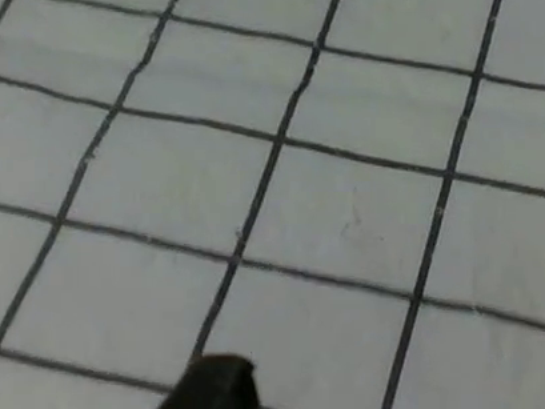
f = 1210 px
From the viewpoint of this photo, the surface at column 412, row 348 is 11.9 inches away.
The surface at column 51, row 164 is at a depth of 13.4 inches.
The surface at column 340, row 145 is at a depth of 13.4 inches.
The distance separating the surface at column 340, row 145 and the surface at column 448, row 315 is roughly 2.4 inches.
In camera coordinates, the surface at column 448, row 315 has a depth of 12.1 inches.
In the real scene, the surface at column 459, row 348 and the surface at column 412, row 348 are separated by 0.5 inches, point to point.
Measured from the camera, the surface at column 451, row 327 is 12.0 inches away.
